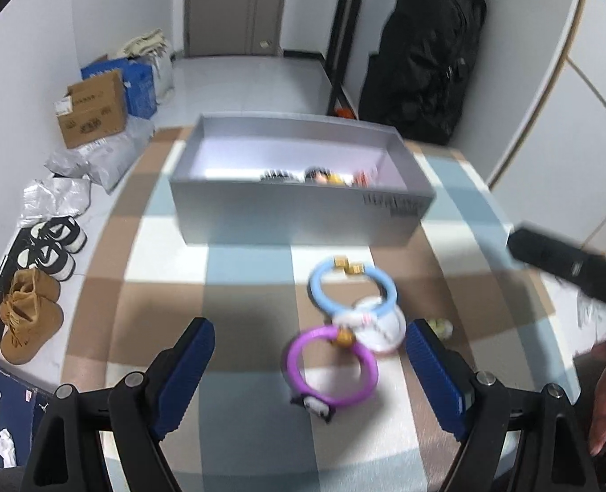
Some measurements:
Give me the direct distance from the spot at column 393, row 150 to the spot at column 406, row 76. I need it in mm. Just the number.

313

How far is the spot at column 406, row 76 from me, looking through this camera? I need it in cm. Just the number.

41.8

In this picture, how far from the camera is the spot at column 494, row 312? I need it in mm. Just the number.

190

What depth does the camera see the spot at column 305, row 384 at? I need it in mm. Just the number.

131

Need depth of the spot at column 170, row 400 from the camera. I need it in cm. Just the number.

6.4

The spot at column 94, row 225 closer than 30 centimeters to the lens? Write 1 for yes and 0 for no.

0

